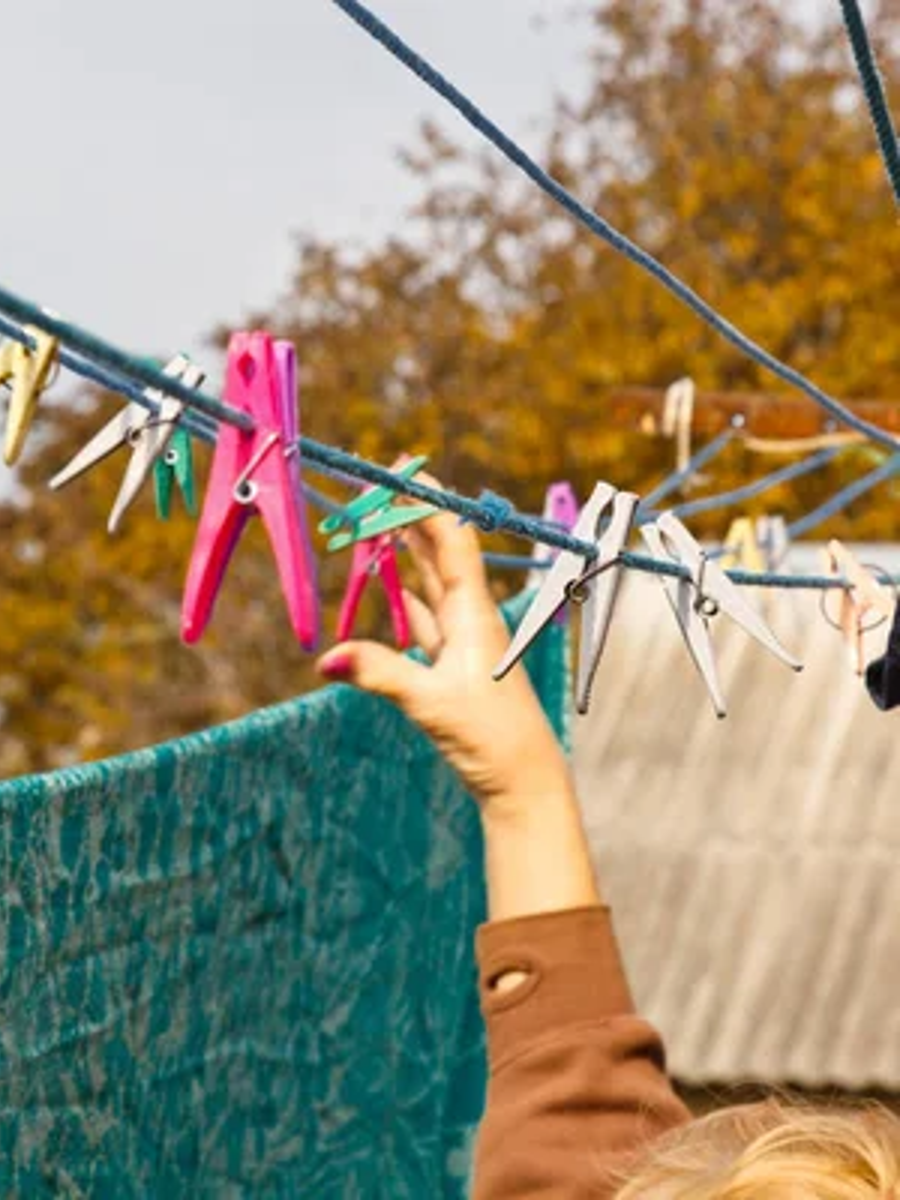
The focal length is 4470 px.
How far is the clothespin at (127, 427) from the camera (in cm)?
128.4
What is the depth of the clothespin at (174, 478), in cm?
132.1
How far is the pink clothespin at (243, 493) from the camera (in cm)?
123.1
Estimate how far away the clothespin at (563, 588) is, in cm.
133.6
